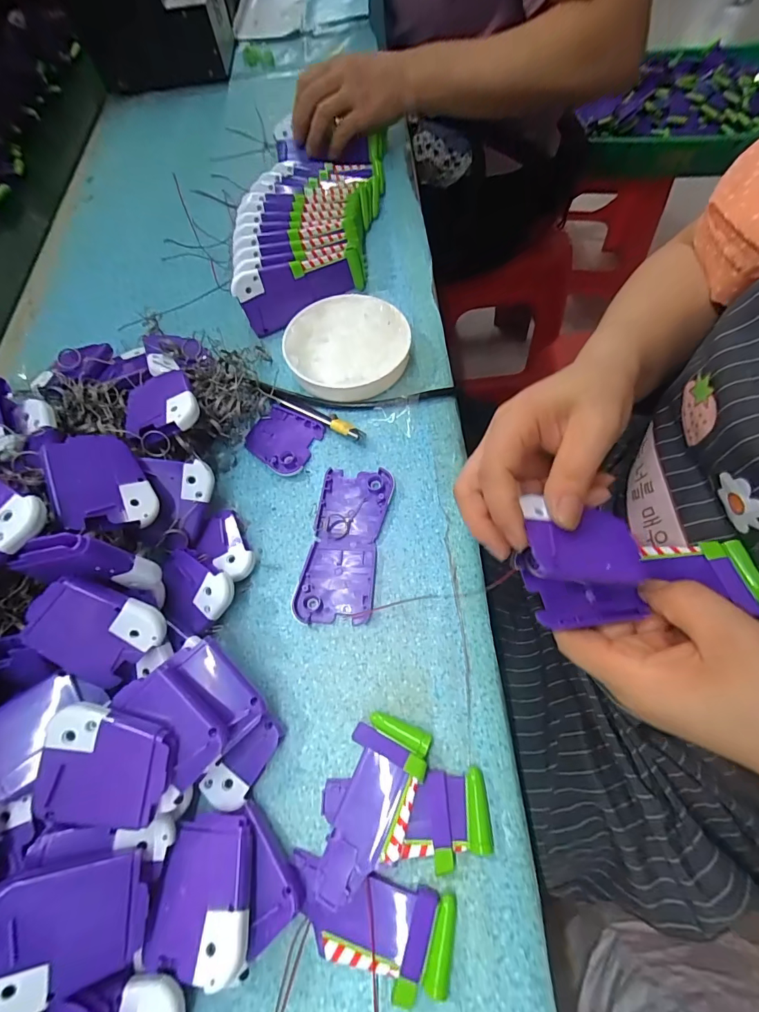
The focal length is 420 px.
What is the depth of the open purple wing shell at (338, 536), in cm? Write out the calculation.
Edges: (359, 473), (331, 624)
Real size ≈ 11.1 cm
Size in the image = √((359 − 331)² + (624 − 473)²) = 154 px
Depth = focal length × real size / size in the image = 420 × 11.1 / 154 = 30.3 cm
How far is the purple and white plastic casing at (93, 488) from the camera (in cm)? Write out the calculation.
Edges: (47, 485), (152, 486)
Real size ≈ 6.5 cm
Size in the image = √((152 − 47)² + (486 − 485)²) = 105 px
Depth = focal length × real size / size in the image = 420 × 6.5 / 105 = 26.0 cm
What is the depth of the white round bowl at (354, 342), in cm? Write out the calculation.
Edges: (281, 349), (411, 349)
Real size ≈ 11.2 cm
Size in the image = 411 − 281 = 130 px
Depth = focal length × real size / size in the image = 420 × 11.2 / 130 = 36.2 cm
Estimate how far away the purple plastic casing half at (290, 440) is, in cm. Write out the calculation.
Edges: (254, 424), (310, 458)
Real size ≈ 5.3 cm
Size in the image = √((310 − 254)² + (458 − 424)²) = 66 px
Depth = focal length × real size / size in the image = 420 × 5.3 / 66 = 33.7 cm
